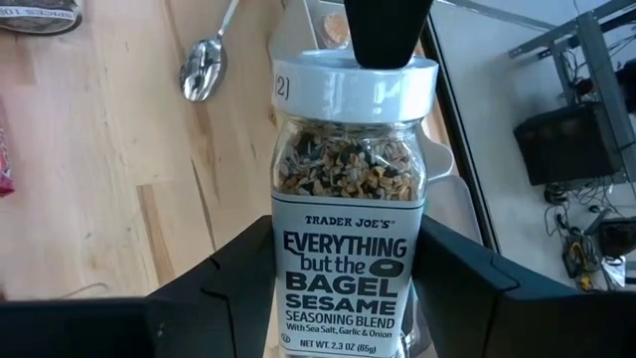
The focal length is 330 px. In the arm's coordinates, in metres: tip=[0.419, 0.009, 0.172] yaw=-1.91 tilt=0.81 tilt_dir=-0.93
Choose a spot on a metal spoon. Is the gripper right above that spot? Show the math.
Metal spoon: at (204, 69)
Where the gripper would land: (348, 231)
Gap right in the image: about -0.028 m
Gap up in the image: about 0.152 m
Image right, in the arm's axes = (cos(yaw), sin(yaw)) = (cos(-1.91), sin(-1.91)) = (-0.333, -0.943)
Image up, in the arm's axes = (-sin(yaw), cos(yaw)) = (0.943, -0.333)
Move = gap right * image right + gap up * image up = -0.028 * (-0.333, -0.943) + 0.152 * (0.943, -0.333) = (0.153, -0.024) m
Target = tip + move = (0.419, 0.009) + (0.153, -0.024) = (0.572, -0.015) m
Distance to move = sqrt(0.153^2 + (-0.024)^2) = 0.155 m
Lined up (within 0.02 m)? 0.155 >= 0.02, so no
